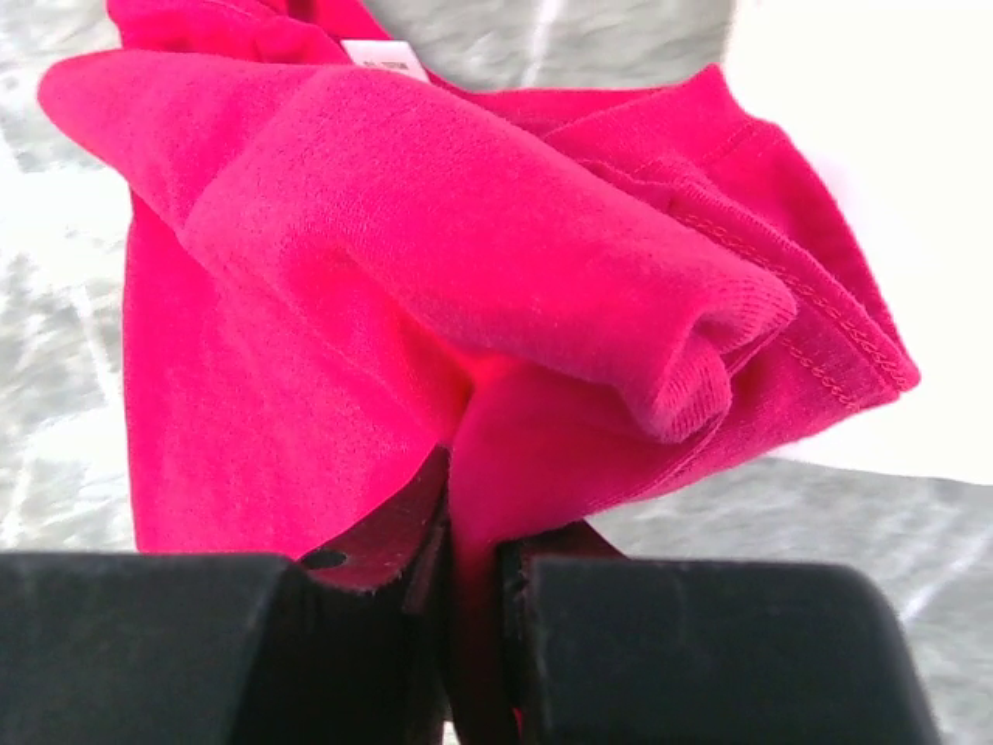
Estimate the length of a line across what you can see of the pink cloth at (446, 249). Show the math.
True span ≈ 24.0 cm
Edge pixels: (136, 521), (629, 90)
Span in the image = √((629 − 136)² + (521 − 90)²) = 655 px
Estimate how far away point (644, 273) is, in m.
0.083
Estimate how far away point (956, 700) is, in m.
0.318
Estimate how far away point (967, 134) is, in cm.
20.8
